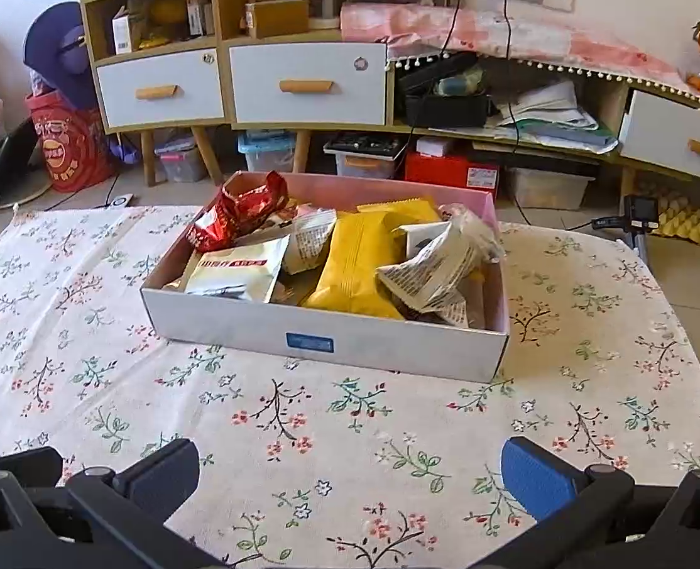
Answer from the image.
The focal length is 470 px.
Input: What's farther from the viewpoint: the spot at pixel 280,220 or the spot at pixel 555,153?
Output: The spot at pixel 555,153.
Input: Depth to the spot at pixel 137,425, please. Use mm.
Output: About 276 mm.
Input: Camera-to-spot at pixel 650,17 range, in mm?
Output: About 948 mm.
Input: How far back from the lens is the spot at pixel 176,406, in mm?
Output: About 287 mm.
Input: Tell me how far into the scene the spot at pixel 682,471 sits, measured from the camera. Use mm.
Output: About 233 mm.
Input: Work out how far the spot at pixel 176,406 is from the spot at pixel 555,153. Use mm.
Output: About 1025 mm.
